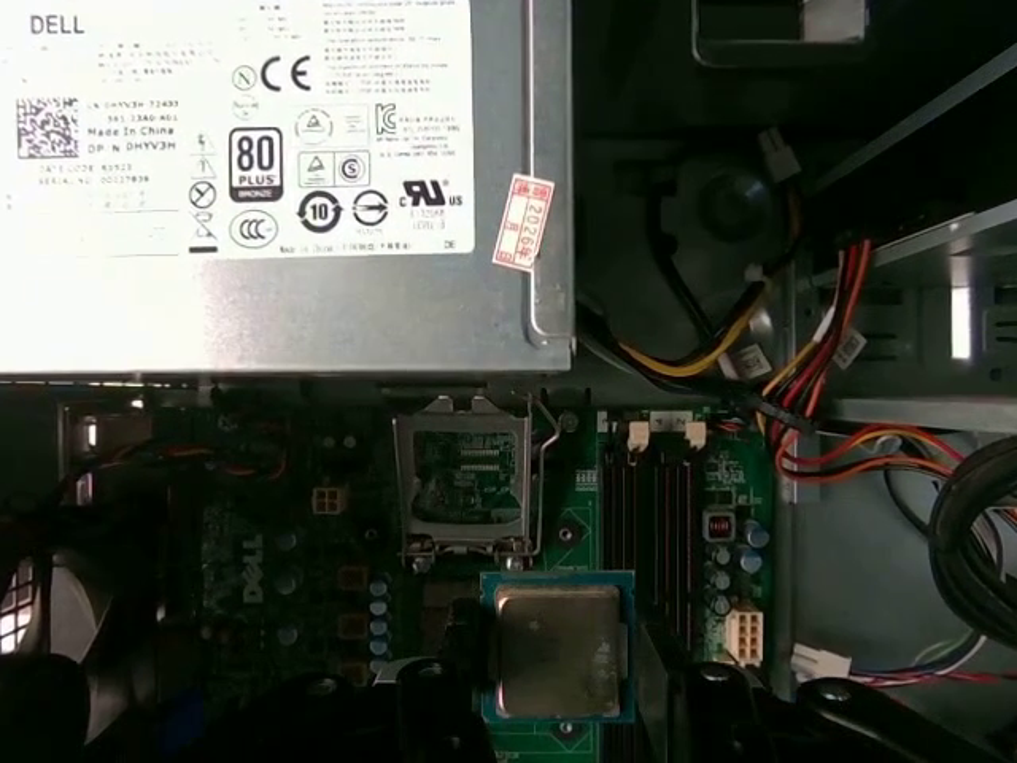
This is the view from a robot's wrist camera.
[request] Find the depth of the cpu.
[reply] 6.1 inches
